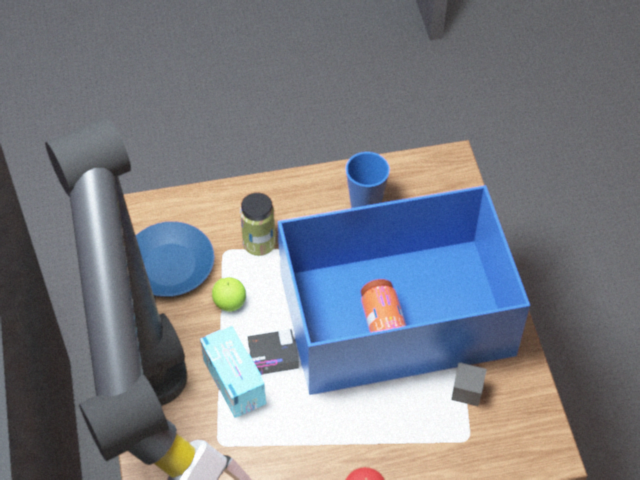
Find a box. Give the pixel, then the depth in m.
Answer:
(233, 371), 2.136 m

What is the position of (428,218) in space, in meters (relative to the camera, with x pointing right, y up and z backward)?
(0.198, 0.039, -2.288)

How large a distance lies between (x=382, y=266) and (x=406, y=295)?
0.253 ft

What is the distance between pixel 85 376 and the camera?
114.35 inches

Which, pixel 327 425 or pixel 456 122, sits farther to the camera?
pixel 456 122

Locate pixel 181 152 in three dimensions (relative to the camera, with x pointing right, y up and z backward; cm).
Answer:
(-36.3, 22.9, -328.9)

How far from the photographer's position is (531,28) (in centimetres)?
355.4

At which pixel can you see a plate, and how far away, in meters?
(175, 257), 2.359 meters

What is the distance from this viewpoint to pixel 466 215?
230.7 cm

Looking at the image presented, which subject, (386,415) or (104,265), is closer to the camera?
(104,265)

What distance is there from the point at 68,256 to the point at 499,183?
110.8cm

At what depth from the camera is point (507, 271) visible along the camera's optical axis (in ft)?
7.180

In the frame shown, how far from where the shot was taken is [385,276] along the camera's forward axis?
2.337 metres

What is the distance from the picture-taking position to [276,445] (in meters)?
2.141

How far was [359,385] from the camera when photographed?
7.237ft

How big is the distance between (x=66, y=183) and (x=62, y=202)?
140.9 centimetres

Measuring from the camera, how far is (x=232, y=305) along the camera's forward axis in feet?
7.411

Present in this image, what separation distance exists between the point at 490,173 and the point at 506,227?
0.572ft

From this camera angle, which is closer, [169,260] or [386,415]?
[386,415]
